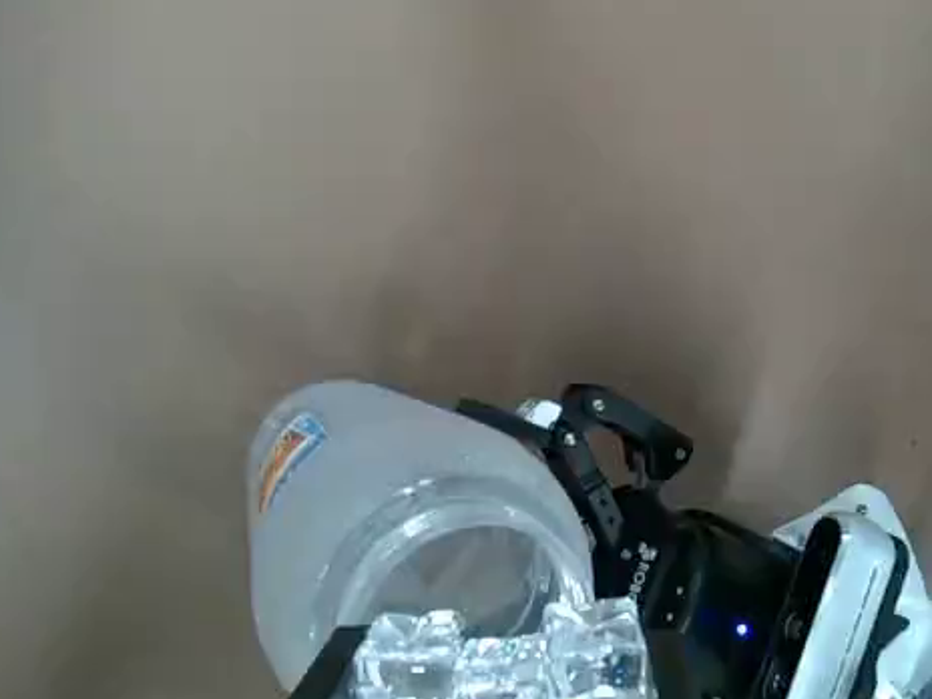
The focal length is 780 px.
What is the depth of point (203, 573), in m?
0.373
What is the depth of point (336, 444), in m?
0.214
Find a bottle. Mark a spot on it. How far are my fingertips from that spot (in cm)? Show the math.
Where the fingertips would meet: at (510, 663), depth: about 15.6 cm
Bottle: at (394, 505), depth: about 17.5 cm
Ahead = object depth - fingertip depth = 17.5 - 15.6 = 1.9 cm
Right of the fingertips: about -2.7 cm
Down from the fingertips: about -2.9 cm
Total distance = sqrt(ahead^2 + right^2 + down^2) = sqrt(1.9^2 + (-2.7)^2 + (-2.9)^2) = 4.4 cm
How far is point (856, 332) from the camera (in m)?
0.511
